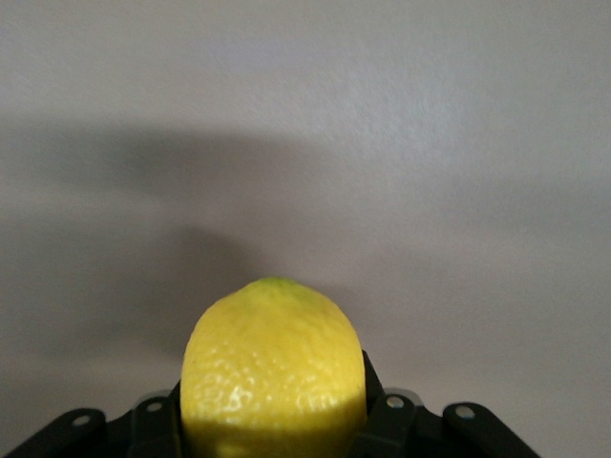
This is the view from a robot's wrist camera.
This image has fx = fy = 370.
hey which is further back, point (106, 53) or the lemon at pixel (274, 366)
point (106, 53)
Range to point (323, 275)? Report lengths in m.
0.21 meters from the camera.
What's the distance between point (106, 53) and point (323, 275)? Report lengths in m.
My estimate is 0.16 meters.
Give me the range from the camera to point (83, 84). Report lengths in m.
Roughly 0.18 meters from the viewpoint.
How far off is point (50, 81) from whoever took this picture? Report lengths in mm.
It's roughly 180 millimeters from the lens.
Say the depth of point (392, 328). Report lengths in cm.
22 centimeters.
